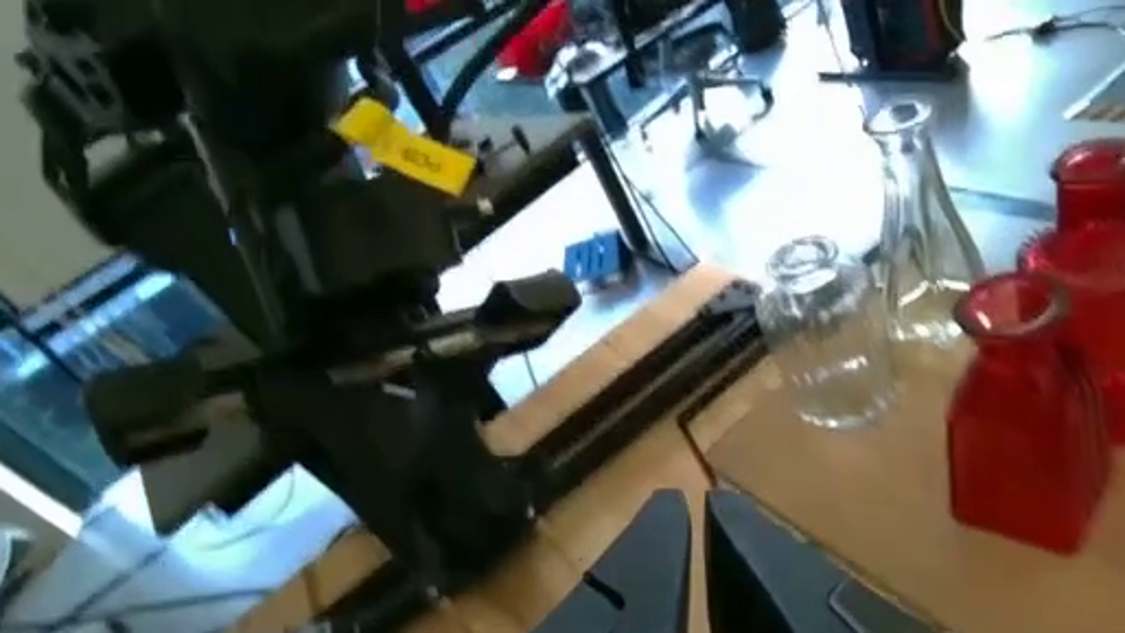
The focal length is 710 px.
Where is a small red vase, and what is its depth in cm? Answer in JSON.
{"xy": [1027, 439], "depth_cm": 26.7}
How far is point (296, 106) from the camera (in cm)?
24.2
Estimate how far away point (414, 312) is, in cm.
28.3
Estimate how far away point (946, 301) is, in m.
0.389
